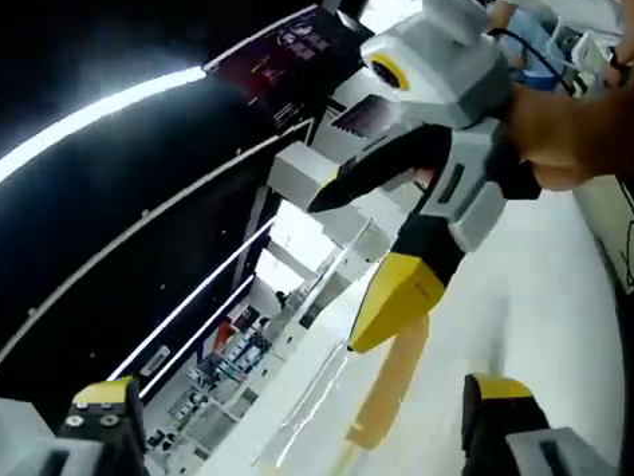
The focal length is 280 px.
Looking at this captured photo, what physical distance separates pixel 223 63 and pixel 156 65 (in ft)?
5.539

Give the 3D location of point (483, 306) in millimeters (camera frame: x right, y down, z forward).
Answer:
(160, 63, 231)

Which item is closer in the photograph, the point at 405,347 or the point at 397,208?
the point at 405,347

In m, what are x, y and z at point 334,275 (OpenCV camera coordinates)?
(0.199, 0.424, 3.192)

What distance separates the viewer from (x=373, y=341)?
12.0 centimetres

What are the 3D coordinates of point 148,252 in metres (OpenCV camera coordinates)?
(-2.160, 0.170, 3.165)

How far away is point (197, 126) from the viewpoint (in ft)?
8.944

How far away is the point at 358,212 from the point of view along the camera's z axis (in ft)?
14.339

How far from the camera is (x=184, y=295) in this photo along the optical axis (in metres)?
4.710

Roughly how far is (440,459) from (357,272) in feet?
10.301

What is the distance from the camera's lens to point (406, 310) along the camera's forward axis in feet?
0.389

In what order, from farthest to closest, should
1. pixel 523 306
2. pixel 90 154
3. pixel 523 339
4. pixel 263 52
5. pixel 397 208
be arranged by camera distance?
1. pixel 397 208
2. pixel 90 154
3. pixel 263 52
4. pixel 523 306
5. pixel 523 339

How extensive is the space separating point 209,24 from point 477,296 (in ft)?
9.338

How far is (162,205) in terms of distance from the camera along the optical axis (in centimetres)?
286.3

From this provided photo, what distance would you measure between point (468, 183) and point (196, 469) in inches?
98.45

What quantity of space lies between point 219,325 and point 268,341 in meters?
3.502

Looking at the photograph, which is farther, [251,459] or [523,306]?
[251,459]

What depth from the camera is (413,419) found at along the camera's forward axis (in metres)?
0.198

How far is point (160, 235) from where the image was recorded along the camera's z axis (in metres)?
3.217

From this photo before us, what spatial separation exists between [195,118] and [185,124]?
0.127 m

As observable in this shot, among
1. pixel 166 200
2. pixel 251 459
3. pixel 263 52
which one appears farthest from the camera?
pixel 166 200

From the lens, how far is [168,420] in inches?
188.46

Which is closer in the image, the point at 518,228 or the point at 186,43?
the point at 518,228
